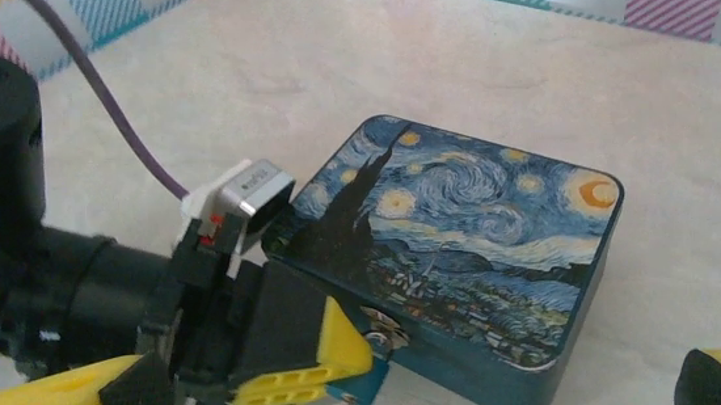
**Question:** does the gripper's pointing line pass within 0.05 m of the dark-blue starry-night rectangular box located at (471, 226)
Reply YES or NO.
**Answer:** NO

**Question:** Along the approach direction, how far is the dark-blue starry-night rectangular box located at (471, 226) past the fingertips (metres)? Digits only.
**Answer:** 0.172

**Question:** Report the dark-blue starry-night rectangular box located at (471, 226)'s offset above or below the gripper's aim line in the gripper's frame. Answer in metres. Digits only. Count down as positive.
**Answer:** 0.069

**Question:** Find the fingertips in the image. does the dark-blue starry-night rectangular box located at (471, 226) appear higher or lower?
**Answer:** higher

